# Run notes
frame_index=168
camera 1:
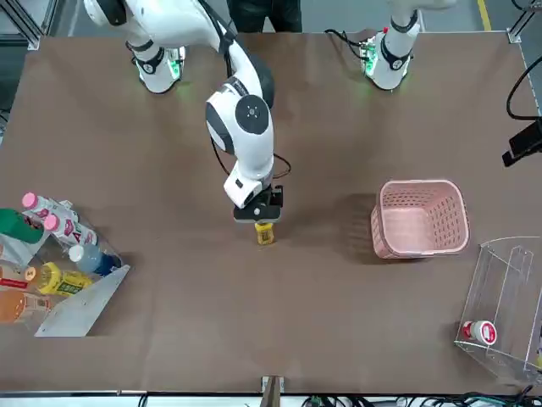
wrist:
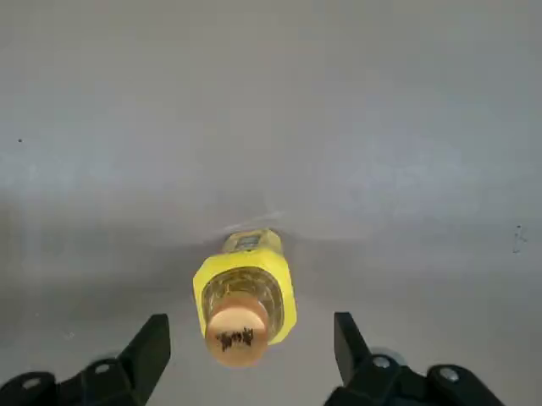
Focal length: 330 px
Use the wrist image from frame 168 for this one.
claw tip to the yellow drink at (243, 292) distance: 1.3 cm
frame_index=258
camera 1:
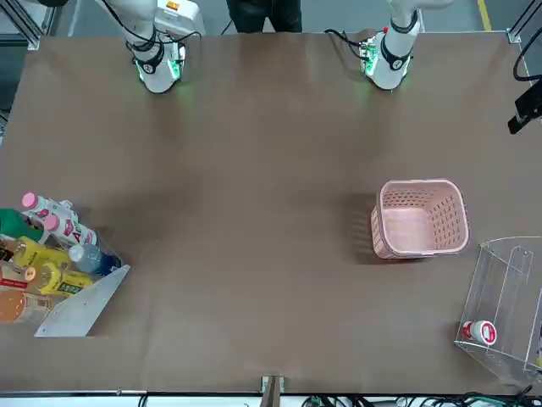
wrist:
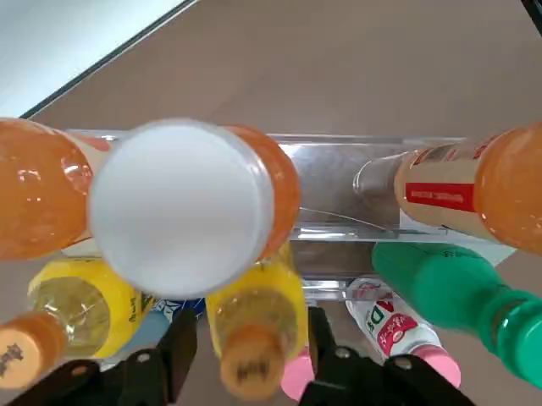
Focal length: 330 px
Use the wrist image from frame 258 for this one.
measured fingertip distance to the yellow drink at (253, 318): 1.3 cm
